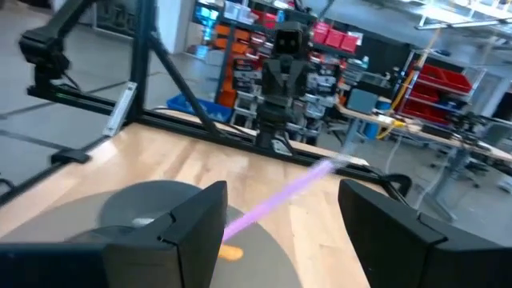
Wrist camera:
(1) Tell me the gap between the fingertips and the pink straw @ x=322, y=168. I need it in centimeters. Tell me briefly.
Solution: Something like 5.8 cm.
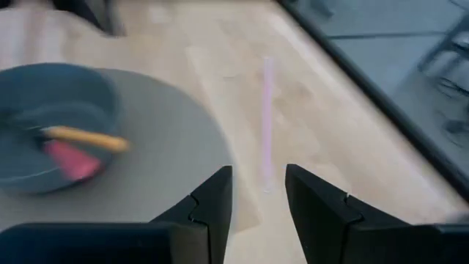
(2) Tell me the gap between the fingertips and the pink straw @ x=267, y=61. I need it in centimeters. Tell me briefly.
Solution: Something like 42.4 cm.
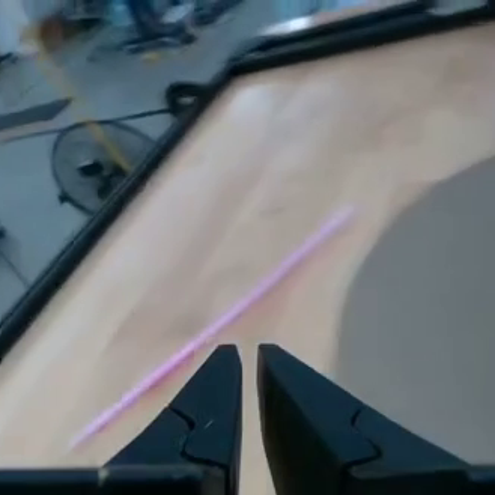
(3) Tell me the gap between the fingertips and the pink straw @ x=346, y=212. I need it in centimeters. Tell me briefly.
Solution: Something like 32.3 cm.
